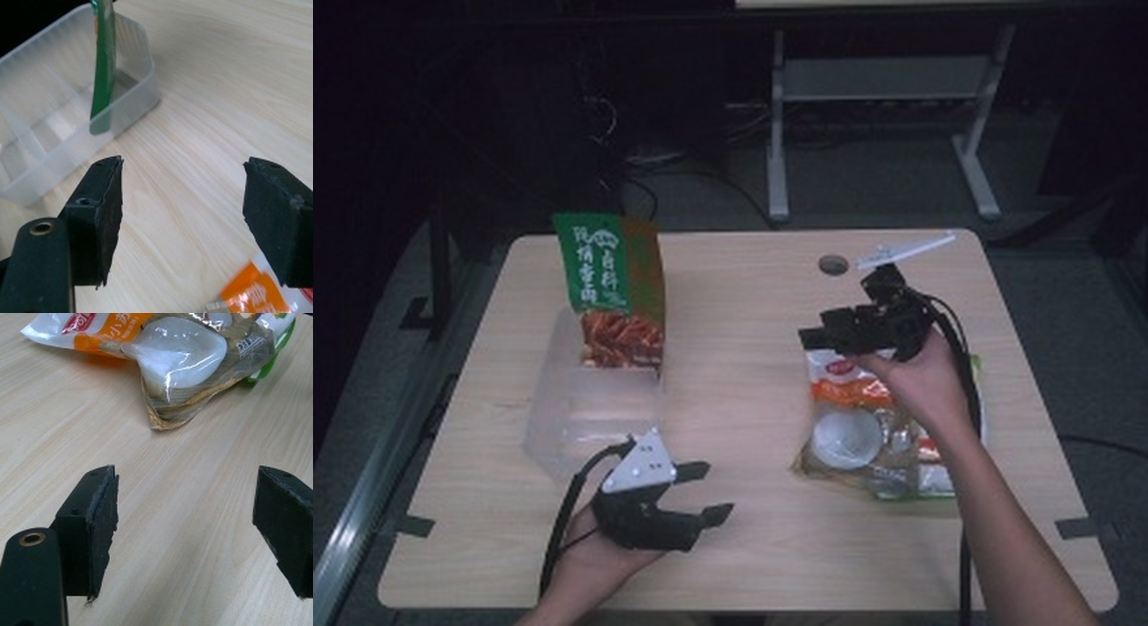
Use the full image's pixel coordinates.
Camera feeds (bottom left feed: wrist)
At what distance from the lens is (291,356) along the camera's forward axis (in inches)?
12.49

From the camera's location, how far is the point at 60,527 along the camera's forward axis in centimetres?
7.0

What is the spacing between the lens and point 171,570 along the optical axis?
0.523 ft

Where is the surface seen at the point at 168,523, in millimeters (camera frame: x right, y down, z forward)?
(8, 34, 177)

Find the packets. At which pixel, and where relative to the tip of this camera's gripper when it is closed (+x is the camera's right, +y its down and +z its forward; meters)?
(179, 357), offset (0.007, -0.098, 0.115)

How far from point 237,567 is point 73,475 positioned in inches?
4.76

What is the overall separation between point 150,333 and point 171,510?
6.51 inches

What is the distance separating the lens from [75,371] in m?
0.268

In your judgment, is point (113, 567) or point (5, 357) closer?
point (113, 567)

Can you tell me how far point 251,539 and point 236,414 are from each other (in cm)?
11.8

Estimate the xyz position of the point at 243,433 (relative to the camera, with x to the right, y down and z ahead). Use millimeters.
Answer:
(72, -30, 233)

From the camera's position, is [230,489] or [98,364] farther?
[98,364]

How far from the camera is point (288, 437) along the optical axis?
0.234 meters

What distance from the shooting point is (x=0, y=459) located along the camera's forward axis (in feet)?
0.651

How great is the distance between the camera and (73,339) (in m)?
0.265

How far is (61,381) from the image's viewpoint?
25.7 cm

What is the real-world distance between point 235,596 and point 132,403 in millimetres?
169

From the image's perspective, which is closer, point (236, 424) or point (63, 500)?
point (63, 500)
